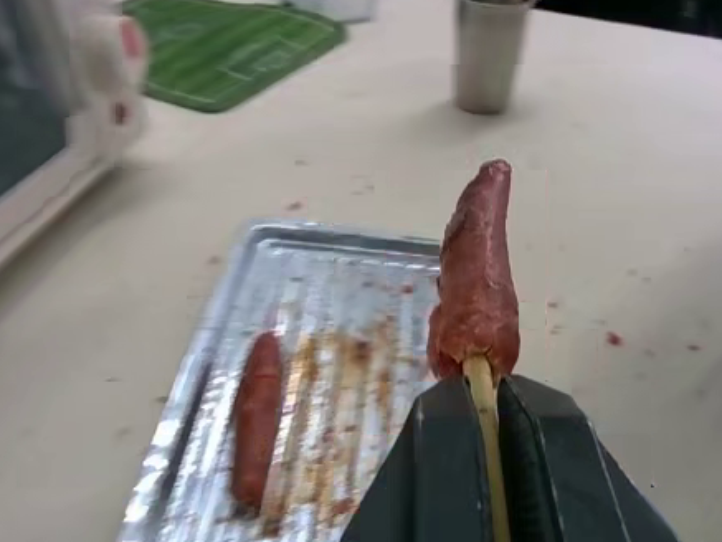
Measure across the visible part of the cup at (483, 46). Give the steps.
Physical size ≈ 5.1 cm
Opposite edges: (455, 47), (522, 45)
Size in pixels = √((522 − 455)² + (47 − 45)²) = 67 px
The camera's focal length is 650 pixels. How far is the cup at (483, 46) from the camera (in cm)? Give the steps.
Distance = focal length × physical size ÷ size in pixels = 650 × 5.1 ÷ 67 = 49.5 cm
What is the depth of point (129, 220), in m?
0.382
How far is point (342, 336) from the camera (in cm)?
31.3
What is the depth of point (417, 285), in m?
0.345
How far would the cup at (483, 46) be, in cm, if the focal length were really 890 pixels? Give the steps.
Distance = focal length × physical size ÷ size in pixels = 890 × 5.1 ÷ 67 = 67.7 cm
